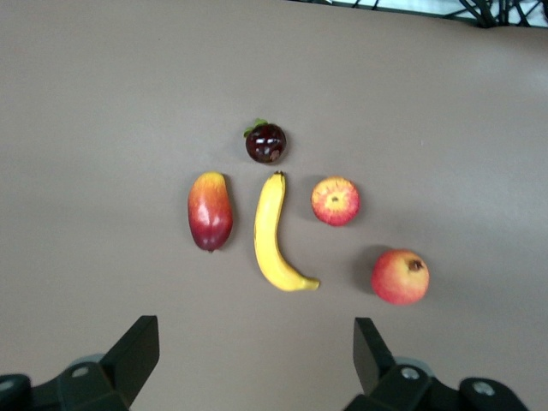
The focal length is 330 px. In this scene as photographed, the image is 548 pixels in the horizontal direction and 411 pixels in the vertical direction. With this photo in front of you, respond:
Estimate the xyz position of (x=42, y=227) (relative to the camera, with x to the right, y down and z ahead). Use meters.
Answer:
(-0.415, 0.032, 0.582)

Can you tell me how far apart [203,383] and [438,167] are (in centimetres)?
52.6

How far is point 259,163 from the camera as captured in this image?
1.745ft

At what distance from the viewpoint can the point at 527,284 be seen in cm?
49.8

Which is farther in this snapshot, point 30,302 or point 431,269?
point 30,302

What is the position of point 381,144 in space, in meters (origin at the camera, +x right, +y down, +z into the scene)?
(0.160, -0.100, 0.508)

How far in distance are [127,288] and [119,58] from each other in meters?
0.39

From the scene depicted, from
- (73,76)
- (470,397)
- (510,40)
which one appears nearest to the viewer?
(470,397)

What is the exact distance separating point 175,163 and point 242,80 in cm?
17.2

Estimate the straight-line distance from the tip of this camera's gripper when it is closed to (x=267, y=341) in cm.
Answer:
41.9

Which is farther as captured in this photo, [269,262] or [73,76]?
[73,76]

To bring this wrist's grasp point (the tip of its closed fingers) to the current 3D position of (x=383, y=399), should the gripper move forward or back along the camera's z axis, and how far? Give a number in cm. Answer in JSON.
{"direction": "back", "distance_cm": 7.7}

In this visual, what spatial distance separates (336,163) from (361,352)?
408 millimetres

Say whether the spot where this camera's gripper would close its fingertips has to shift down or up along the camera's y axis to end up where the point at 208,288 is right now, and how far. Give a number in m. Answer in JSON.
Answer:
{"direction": "down", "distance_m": 0.070}

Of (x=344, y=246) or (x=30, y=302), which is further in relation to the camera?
(x=30, y=302)

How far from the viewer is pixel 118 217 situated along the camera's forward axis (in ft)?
1.85

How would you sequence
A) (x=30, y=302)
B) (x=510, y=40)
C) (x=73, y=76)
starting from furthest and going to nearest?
(x=30, y=302), (x=73, y=76), (x=510, y=40)

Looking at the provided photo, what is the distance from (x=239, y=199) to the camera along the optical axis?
1.773 feet

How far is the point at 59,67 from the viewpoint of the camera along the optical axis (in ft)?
1.82

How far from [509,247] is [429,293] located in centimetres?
13.7

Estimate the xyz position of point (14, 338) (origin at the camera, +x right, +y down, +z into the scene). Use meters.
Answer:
(-0.483, 0.238, 0.605)

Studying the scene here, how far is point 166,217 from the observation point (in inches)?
21.90

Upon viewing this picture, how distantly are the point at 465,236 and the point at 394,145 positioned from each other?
6.93 inches

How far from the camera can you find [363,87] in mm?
504

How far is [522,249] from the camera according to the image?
49.5 cm

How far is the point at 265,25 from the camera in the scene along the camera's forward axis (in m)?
0.51

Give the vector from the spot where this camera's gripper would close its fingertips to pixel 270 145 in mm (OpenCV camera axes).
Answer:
(1, -155, 315)
